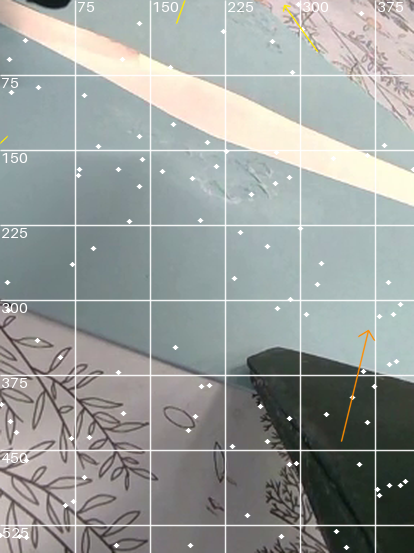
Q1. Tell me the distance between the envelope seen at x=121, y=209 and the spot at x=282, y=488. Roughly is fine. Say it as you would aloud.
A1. eight centimetres

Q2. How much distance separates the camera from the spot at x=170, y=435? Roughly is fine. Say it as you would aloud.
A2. fourteen centimetres

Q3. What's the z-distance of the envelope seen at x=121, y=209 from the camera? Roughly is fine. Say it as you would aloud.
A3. seventeen centimetres

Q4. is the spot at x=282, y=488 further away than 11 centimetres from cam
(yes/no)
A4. yes

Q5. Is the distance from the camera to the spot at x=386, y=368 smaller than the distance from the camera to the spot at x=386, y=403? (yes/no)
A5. no

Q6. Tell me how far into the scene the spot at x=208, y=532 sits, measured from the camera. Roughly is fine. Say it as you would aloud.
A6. thirteen centimetres

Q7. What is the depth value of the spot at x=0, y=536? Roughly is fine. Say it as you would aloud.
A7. eleven centimetres

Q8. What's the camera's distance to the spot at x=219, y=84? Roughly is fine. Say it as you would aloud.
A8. twenty-two centimetres

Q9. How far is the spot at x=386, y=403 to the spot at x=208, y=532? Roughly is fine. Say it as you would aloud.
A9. four centimetres

